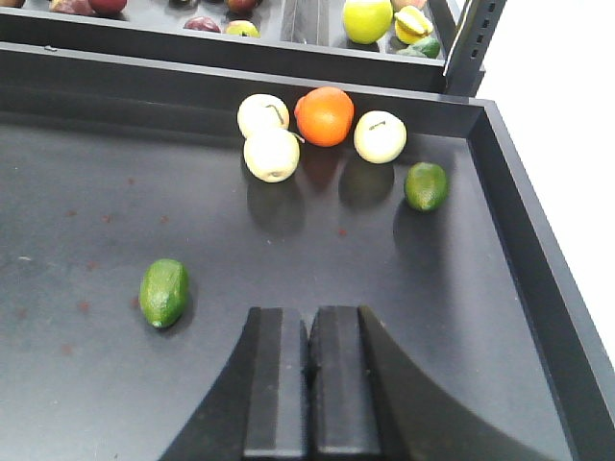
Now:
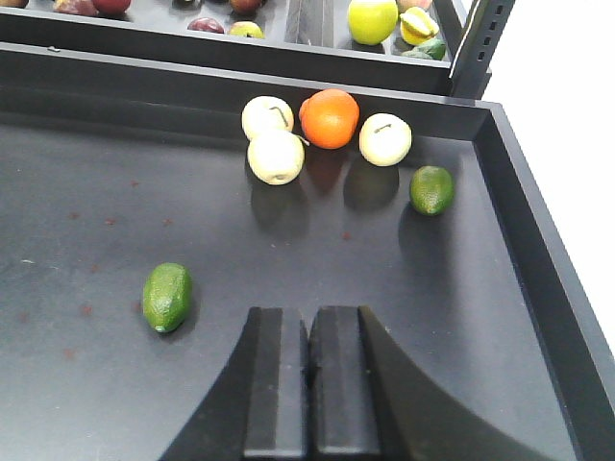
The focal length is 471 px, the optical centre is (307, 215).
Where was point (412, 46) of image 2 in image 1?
[407, 45]
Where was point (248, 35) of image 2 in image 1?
[244, 34]
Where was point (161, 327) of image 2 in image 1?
[159, 323]
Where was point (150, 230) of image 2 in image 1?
[147, 227]
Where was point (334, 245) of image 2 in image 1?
[330, 241]
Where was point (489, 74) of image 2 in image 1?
[483, 72]
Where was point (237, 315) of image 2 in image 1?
[234, 310]
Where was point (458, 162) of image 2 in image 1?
[452, 159]
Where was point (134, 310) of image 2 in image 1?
[131, 306]
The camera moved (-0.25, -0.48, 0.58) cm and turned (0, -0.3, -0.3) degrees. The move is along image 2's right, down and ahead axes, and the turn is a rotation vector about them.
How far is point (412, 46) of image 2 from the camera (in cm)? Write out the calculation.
Match in image 1: (407, 45)
Lens distortion: small
Corrected for the turn = (407, 45) rotated by (0, 0.3, 0.3) degrees = (410, 45)
Disparity in x = 410 - 412 = -2 px, too small to triangulate
Depth by eye ~ 106.5 cm
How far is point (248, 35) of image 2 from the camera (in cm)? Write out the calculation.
Match in image 1: (244, 34)
Lens distortion: small
Corrected for the turn = (244, 34) rotated by (0, 0.3, 0.3) degrees = (247, 34)
Disparity in x = 247 - 248 = -1 px, too small to triangulate
Depth by eye ~ 88.4 cm
